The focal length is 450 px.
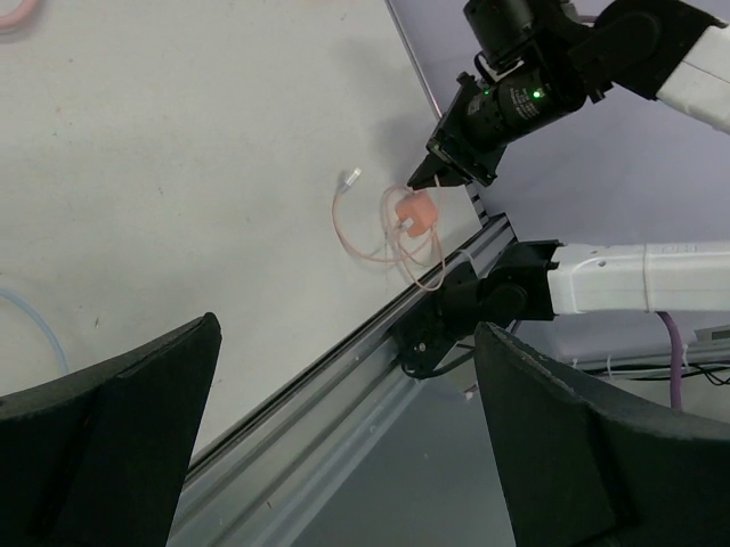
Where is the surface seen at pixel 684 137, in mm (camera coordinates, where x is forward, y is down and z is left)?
(587, -185, -428)

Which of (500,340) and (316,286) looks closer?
(500,340)

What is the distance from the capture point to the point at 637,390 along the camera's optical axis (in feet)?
2.577

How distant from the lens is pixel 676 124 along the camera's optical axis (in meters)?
0.586

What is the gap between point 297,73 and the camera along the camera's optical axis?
47.3 centimetres

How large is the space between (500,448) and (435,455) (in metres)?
0.391

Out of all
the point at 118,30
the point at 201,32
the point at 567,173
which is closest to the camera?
the point at 118,30

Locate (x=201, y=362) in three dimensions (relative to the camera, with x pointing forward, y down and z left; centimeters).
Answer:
(13.4, 2.6, 4.9)

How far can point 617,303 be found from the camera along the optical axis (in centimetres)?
40.0

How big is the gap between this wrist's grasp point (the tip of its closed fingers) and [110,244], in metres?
0.225

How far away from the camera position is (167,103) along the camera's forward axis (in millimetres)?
354

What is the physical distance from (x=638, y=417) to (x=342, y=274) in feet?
1.265

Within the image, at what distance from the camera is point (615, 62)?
31.6cm

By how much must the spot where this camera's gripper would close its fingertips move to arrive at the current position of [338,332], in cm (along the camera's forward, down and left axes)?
(27.7, 3.5, 1.8)

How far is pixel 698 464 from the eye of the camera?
49 mm

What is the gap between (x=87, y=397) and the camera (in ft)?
0.267

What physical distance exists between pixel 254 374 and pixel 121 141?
199 mm

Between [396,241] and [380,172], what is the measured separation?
8.6cm

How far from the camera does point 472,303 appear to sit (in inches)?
19.20

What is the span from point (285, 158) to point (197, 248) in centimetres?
13.9

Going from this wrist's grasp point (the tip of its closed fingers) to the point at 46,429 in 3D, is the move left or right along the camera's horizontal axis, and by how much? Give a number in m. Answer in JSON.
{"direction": "left", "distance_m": 0.044}

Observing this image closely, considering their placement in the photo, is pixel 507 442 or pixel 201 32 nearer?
pixel 507 442

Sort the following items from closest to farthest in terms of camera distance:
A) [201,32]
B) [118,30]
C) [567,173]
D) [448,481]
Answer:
[118,30] < [201,32] < [448,481] < [567,173]

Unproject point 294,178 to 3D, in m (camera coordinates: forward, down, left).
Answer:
(0.435, -0.096, 0.067)

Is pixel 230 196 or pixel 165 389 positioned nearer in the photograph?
pixel 165 389

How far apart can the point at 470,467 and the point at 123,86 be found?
51.3cm

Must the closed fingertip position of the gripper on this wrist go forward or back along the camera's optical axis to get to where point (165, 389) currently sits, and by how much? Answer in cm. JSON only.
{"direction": "back", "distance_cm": 3.9}
